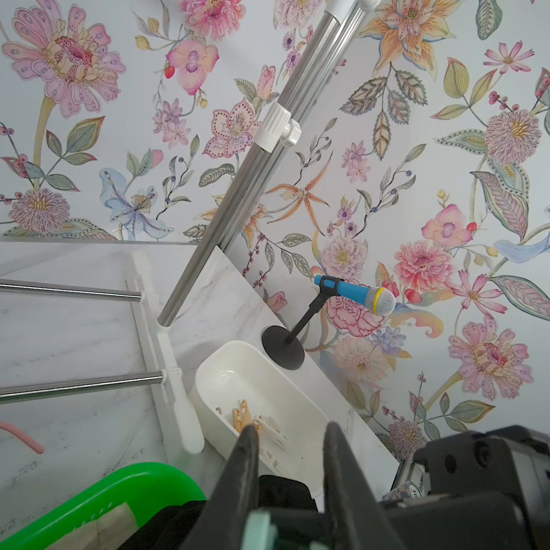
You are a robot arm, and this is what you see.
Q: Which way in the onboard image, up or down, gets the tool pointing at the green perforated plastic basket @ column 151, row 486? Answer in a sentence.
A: In the gripper's camera frame, the direction toward the green perforated plastic basket is down.
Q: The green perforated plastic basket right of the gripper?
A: no
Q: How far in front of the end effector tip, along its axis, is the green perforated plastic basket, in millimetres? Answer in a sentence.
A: Along where the gripper points, the separation between its tips and the green perforated plastic basket is 113mm.
